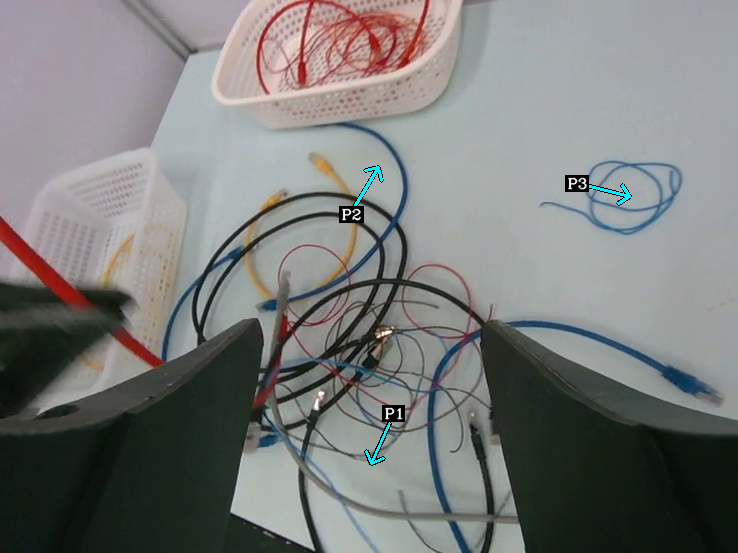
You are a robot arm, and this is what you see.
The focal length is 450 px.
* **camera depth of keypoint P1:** 45.3cm
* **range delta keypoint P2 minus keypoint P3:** 13.8cm
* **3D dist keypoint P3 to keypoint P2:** 28.8cm
